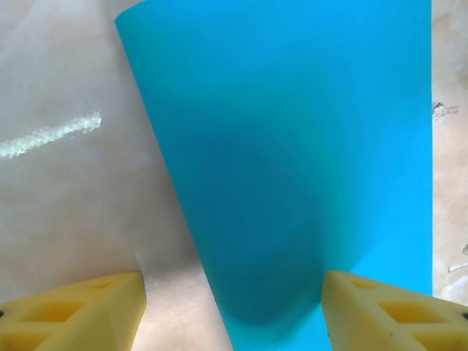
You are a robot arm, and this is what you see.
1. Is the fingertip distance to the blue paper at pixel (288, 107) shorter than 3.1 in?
yes
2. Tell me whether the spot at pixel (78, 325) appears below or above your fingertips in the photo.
below
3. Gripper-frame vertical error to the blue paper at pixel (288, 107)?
up 2.2 in
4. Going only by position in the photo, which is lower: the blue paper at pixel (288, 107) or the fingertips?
the fingertips
